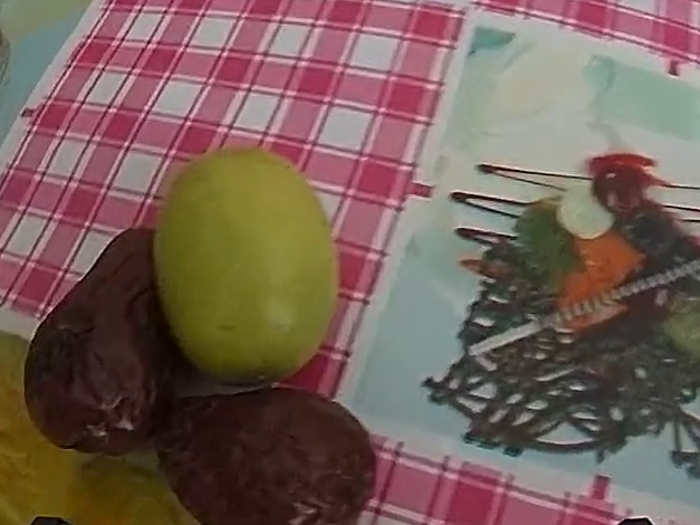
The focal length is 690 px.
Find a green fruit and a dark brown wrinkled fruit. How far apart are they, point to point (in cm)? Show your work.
Green fruit: at (243, 248), depth ≈ 12.8 cm
Dark brown wrinkled fruit: at (275, 469), depth ≈ 11.8 cm
Gap in the image plane ≈ 4.0 cm
Depth gap = 12.8 - 11.8 = 1.0 cm
Straight-line distance = sqrt(gap in the image plane^2 + depth gap^2) = sqrt(4.0^2 + 1.0^2) = 4.1 cm
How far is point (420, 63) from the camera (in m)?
0.175
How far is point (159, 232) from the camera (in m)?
0.135
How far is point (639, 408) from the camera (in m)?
0.140
